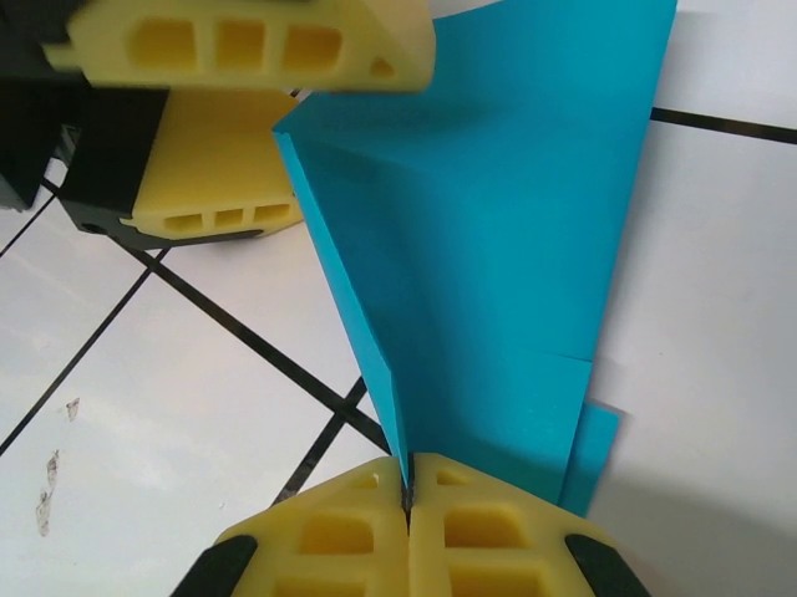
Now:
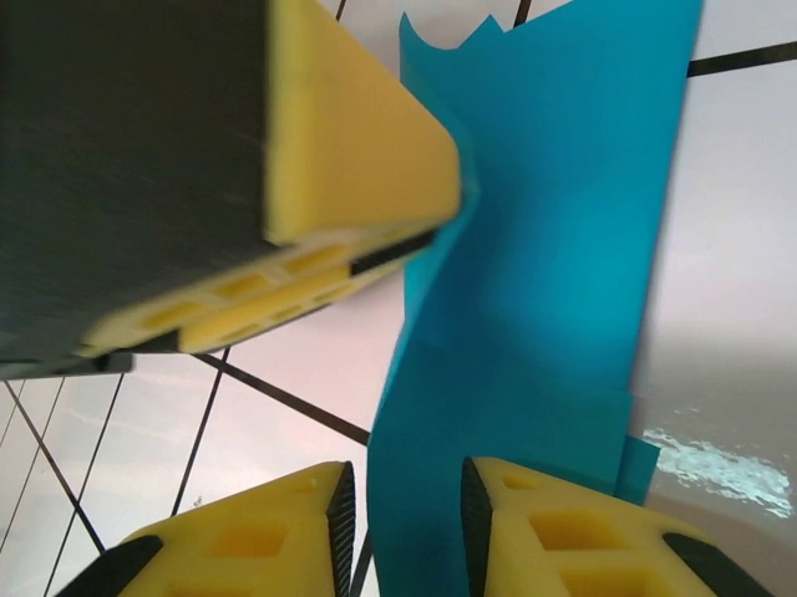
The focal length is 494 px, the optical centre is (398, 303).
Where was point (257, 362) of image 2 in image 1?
[199, 273]
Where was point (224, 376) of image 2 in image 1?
[152, 277]
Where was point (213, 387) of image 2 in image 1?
[131, 288]
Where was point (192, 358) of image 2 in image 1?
[118, 247]
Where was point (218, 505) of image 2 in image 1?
on the gripper
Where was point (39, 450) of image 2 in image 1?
out of view
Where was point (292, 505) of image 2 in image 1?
on the gripper
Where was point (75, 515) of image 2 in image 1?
out of view
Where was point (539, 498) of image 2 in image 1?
on the gripper
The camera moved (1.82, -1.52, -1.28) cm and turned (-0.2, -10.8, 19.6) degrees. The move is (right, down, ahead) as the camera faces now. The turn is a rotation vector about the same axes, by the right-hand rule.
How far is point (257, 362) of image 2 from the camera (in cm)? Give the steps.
In image 1: (199, 273)
Lens distortion: small
With the camera's turn undone = (199, 273) rotated by (0.2, 10.8, -19.6) degrees = (300, 322)
Parallax in x = 300 - 257 = 43 px
Pixels from centre = 300 - 398 = -98 px
Depth = (focal length · move right - pixels from centre · move ahead) / parallax = (494 · 1.82 - (-98) · (-1.28)) / 43 = (899.08 - 125.44) / 43 = 773.64 / 43 = 18.0 cm
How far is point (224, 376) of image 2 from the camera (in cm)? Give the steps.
In image 1: (152, 277)
Lens distortion: small
With the camera's turn undone = (152, 277) rotated by (0.2, 10.8, -19.6) degrees = (263, 340)
Parallax in x = 263 - 224 = 39 px
Pixels from centre = 263 - 398 = -135 px
Depth = (focal length · move right - pixels from centre · move ahead) / parallax = (494 · 1.82 - (-135) · (-1.28)) / 39 = (899.08 - 172.8) / 39 = 726.28 / 39 = 18.6 cm
